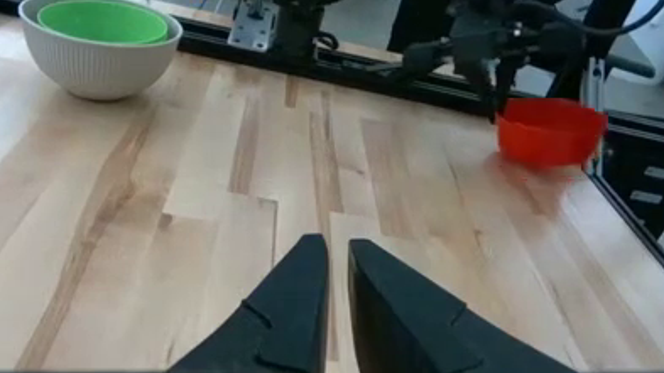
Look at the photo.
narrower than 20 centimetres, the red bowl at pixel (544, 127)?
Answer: Yep.
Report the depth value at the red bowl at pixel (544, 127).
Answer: 63.7 centimetres.
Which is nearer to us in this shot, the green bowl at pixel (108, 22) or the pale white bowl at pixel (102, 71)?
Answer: The pale white bowl.
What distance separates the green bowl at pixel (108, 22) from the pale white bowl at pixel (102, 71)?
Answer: 11.6 centimetres.
